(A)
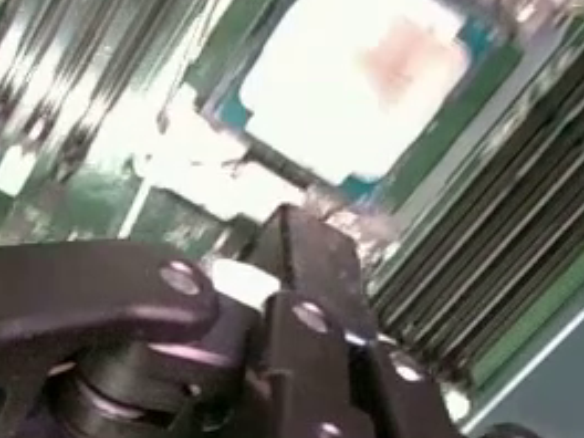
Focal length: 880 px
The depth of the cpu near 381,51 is 0.212 m.
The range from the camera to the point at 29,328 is 0.092 m.
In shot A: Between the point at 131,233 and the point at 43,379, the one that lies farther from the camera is the point at 131,233.
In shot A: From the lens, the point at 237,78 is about 0.216 m away.
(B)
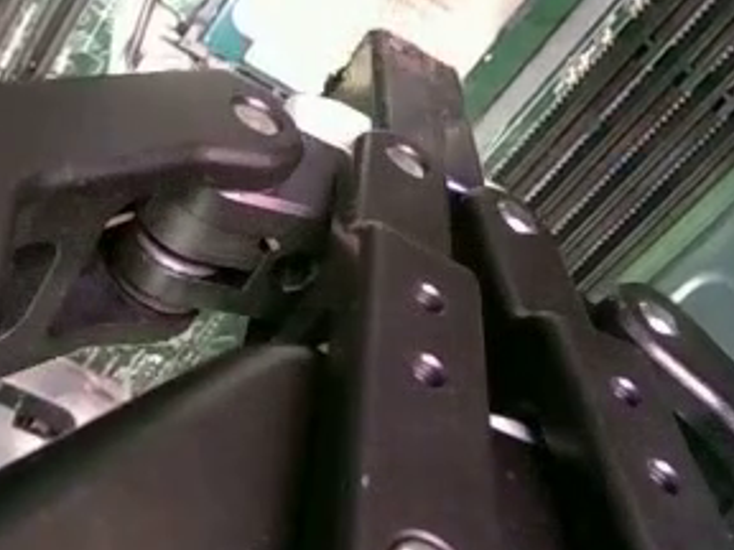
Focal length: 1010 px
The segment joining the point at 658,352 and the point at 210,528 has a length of 0.068 m.
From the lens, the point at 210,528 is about 0.072 m away.
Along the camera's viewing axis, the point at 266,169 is 0.111 m out.
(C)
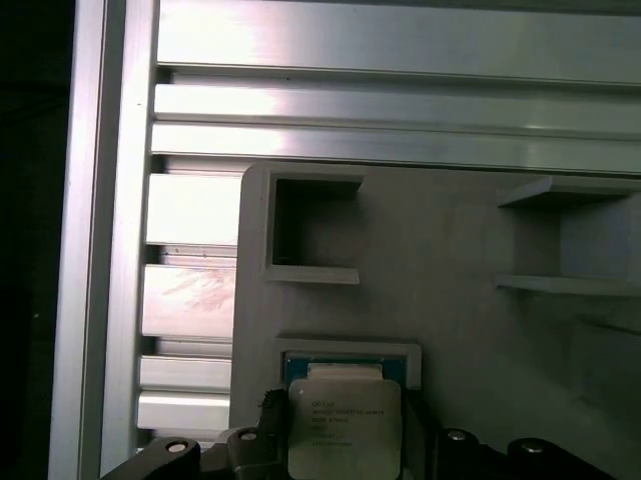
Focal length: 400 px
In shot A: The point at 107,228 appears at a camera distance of 0.238 m.
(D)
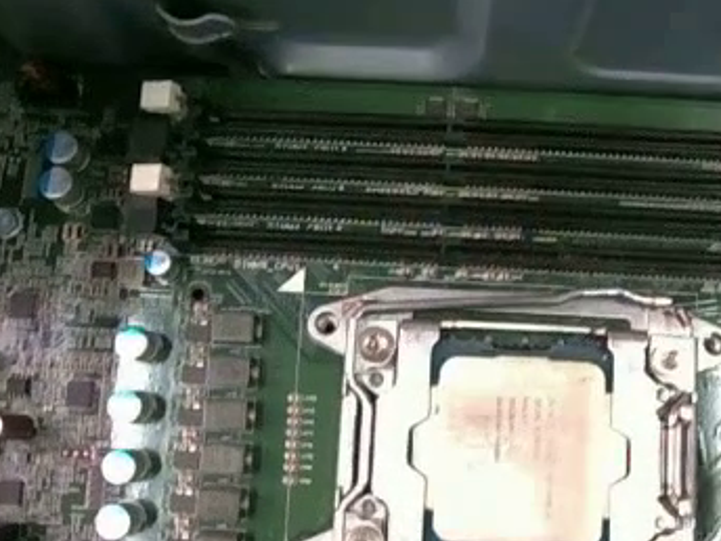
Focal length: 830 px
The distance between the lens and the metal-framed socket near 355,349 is 0.198 m.
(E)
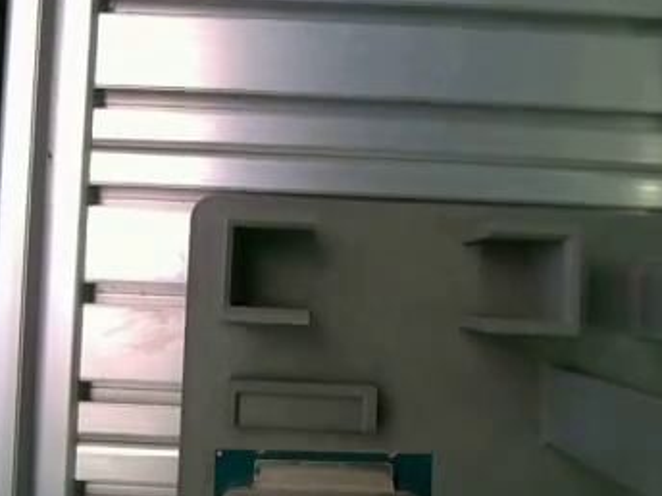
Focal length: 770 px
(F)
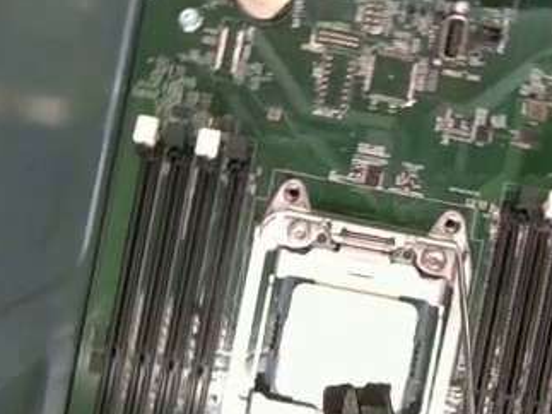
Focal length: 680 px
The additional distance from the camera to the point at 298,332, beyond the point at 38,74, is 0.060 m.
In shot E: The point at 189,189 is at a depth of 0.308 m.
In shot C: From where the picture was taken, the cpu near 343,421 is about 0.146 m away.
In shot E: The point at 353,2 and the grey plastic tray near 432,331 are 0.138 m apart.
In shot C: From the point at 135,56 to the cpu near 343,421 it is 0.177 m.
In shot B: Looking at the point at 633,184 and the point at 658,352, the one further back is the point at 633,184.
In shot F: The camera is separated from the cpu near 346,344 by 0.232 m.
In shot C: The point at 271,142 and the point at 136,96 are 0.064 m apart.
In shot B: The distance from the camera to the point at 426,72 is 0.159 m.
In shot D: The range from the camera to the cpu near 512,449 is 0.187 m.
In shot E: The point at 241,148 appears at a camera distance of 0.311 m.
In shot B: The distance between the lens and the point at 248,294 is 0.118 m.
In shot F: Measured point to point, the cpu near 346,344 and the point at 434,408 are 0.040 m apart.
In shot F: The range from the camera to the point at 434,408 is 0.239 m.
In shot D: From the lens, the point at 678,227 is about 0.199 m away.
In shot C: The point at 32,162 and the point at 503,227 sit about 1.197 m from each other.
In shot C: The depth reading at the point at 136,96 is 0.175 m.
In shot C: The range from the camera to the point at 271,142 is 0.175 m.
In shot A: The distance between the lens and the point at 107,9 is 0.210 m.
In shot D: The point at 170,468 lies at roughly 0.199 m from the camera.
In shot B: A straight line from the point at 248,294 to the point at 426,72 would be 0.058 m long.
